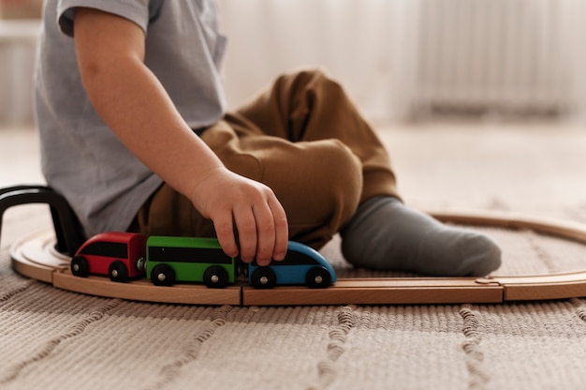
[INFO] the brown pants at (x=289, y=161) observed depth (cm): 104.2
